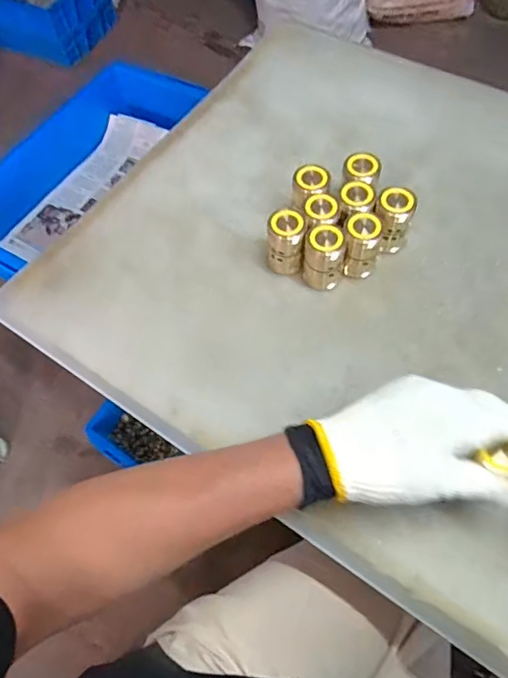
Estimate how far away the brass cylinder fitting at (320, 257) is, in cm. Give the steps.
Endpoints: (327, 224), (318, 290)
Real span ≈ 6.7 cm
Span in pixels = √((327 − 318)² + (290 − 224)²) = 67 px
Focal length ≈ 490 px
Depth = focal length × real span / span in pixels = 490 × 6.7 / 67 = 49.0 cm
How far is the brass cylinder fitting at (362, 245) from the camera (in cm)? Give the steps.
Endpoints: (362, 212), (361, 279)
Real span ≈ 6.7 cm
Span in pixels = √((362 − 361)² + (279 − 212)²) = 67 px
Depth = focal length × real span / span in pixels = 490 × 6.7 / 67 = 49.0 cm
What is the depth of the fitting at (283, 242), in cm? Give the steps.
Endpoints: (286, 208), (286, 276)
Real span ≈ 6.8 cm
Span in pixels = 276 − 208 = 68 px
Depth = focal length × real span / span in pixels = 490 × 6.8 / 68 = 49.0 cm
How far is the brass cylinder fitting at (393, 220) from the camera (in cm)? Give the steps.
Endpoints: (402, 187), (381, 252)
Real span ≈ 7.1 cm
Span in pixels = √((402 − 381)² + (252 − 187)²) = 68 px
Depth = focal length × real span / span in pixels = 490 × 7.1 / 68 = 51.2 cm
